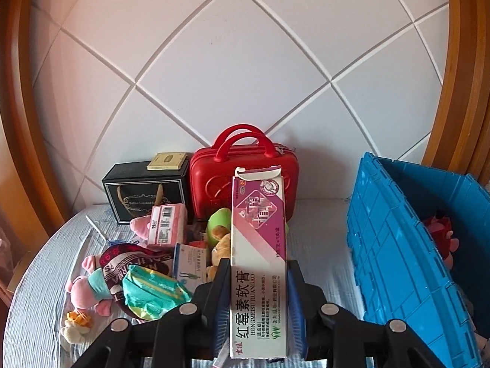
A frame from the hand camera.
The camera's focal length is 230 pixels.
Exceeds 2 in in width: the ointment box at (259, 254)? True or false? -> False
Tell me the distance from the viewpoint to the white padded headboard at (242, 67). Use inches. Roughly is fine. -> Roughly 22 in
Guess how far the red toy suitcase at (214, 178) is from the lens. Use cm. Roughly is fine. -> Roughly 56 cm
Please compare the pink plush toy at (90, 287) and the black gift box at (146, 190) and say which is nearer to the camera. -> The pink plush toy
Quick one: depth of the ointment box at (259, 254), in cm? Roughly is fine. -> Roughly 11 cm
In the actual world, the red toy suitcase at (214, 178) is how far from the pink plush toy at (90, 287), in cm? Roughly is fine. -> Roughly 41 cm
